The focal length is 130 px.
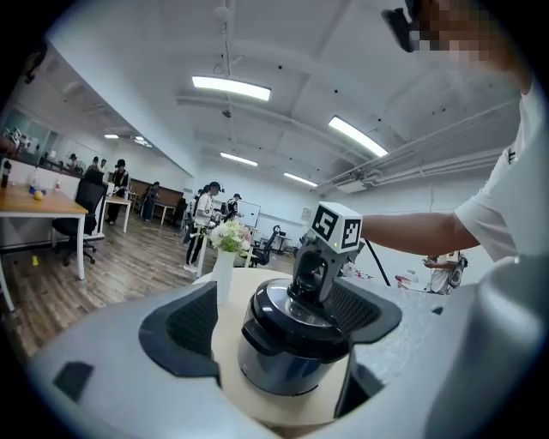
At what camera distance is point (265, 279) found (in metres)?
0.847

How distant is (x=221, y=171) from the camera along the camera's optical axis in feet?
16.545

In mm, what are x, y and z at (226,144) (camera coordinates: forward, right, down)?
(4136, -1793, -2657)

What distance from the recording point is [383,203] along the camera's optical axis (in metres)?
2.990

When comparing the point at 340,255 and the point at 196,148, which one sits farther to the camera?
the point at 196,148

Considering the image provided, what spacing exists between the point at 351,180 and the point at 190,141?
5434 mm

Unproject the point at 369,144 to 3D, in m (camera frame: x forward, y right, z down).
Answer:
(1.794, 1.631, -1.288)

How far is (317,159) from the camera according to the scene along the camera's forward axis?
3.880m

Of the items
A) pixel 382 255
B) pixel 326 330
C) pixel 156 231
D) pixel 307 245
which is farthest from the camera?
pixel 156 231

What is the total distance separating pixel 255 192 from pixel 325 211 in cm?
529.2

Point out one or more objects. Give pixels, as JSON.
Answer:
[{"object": "cooker", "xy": [287, 351]}]

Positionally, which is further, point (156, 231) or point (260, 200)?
point (260, 200)

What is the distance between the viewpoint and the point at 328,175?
461.9cm

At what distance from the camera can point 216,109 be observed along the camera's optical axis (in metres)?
2.432

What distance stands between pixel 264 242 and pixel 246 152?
11.679ft

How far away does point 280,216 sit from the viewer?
5.555 meters

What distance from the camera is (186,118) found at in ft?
9.445

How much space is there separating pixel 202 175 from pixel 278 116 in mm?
3979
